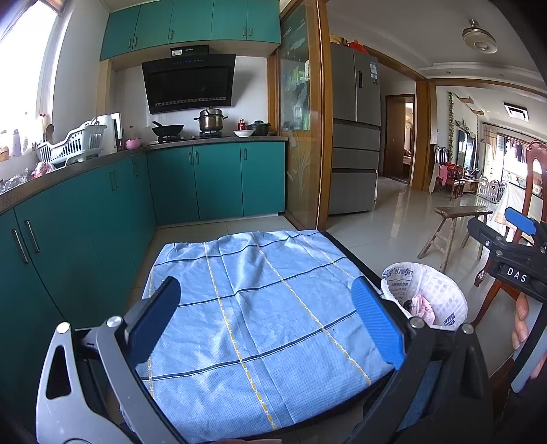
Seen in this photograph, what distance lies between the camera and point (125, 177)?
1.099 m

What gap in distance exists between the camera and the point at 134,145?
4.433 ft

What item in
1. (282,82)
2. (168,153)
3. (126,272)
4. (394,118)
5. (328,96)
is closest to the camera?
(126,272)

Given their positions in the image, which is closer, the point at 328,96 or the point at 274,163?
the point at 328,96

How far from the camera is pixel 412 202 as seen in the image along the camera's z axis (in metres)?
2.700

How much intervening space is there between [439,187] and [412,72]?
240.3 cm

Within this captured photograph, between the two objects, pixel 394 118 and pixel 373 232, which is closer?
pixel 373 232

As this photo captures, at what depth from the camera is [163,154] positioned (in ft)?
5.306

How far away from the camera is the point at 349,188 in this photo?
6.710 feet

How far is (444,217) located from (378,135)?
4.235 ft

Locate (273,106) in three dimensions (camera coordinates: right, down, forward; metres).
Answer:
(0.092, -1.254, 2.093)

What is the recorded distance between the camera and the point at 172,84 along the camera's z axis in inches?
63.62

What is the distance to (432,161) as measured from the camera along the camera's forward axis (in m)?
3.195

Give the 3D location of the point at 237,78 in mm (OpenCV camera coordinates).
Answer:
(-309, -1609, 1979)

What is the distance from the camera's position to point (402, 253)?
143.5cm

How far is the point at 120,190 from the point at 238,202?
1.127 m

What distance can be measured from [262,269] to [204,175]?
1469 mm

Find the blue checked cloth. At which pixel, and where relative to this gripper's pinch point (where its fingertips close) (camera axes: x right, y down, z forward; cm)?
(259,314), offset (-1.0, 15.1, 25.3)
